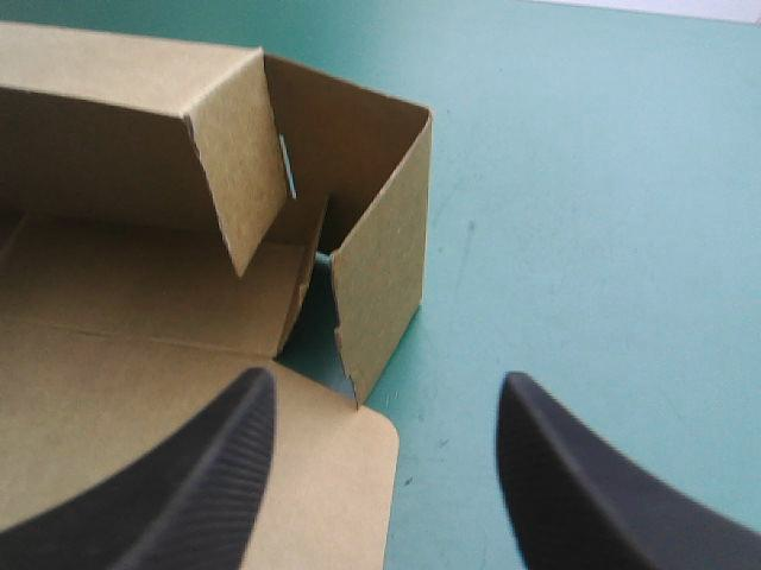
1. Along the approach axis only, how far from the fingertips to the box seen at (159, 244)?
0.345 meters.
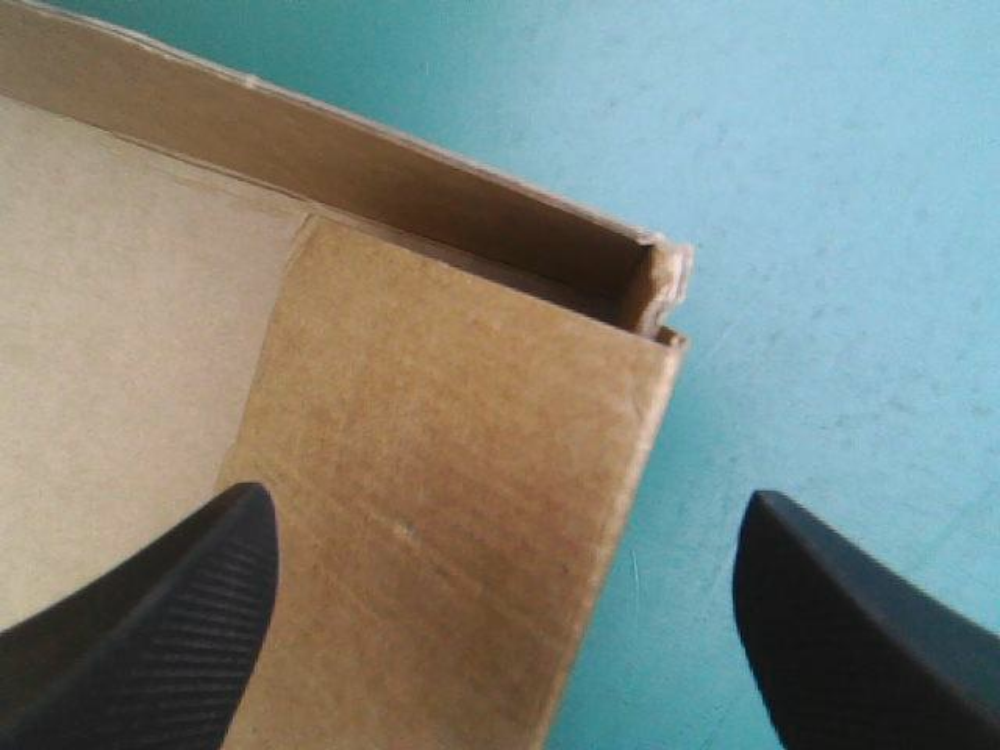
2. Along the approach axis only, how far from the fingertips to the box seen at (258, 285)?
0.118 meters.
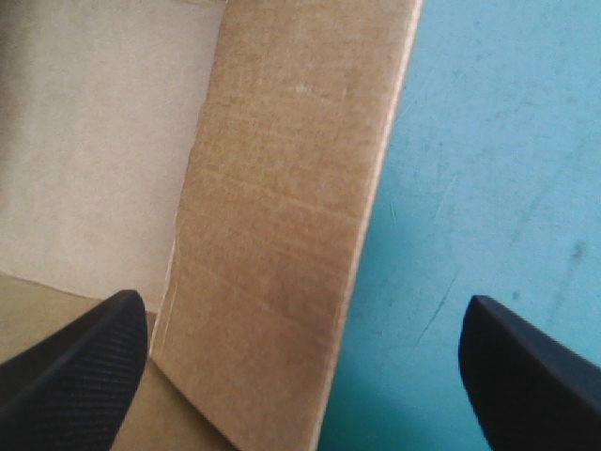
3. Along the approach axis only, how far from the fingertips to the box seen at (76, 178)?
0.146 meters.
